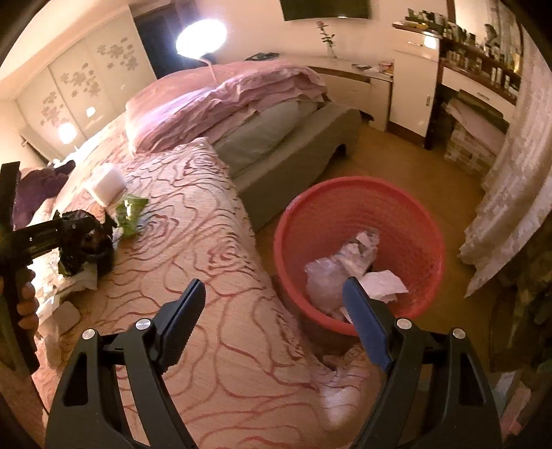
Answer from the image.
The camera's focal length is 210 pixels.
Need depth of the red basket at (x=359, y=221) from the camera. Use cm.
about 31.7 centimetres
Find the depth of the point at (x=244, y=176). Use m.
about 0.779 metres
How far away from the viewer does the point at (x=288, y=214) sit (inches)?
about 10.3 inches
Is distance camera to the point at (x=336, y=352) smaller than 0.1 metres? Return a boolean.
false
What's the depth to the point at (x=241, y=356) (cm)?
about 13.3 centimetres
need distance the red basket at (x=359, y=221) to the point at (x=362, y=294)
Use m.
about 0.247 metres
